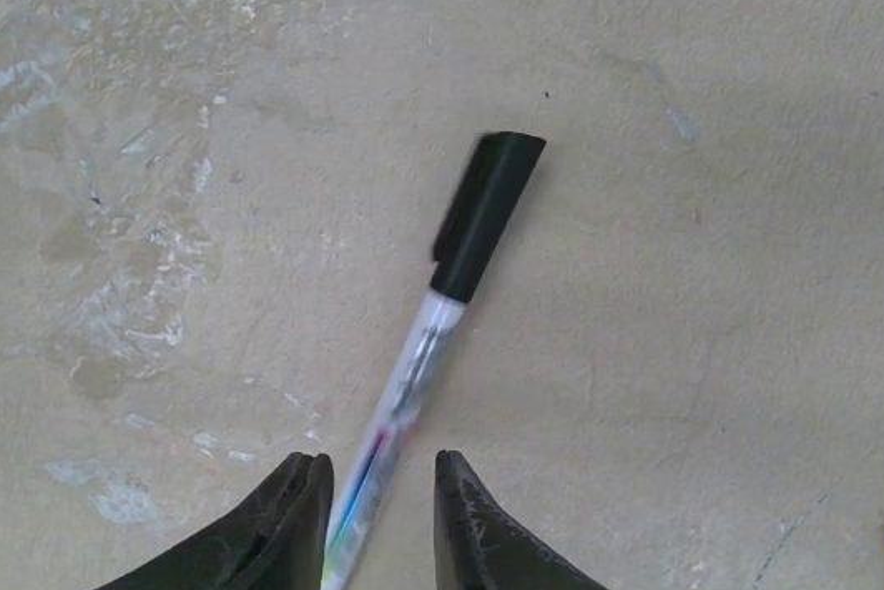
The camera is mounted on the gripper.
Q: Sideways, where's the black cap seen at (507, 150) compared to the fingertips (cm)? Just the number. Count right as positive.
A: +2.9
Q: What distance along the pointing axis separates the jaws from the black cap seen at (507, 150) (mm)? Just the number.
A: 69
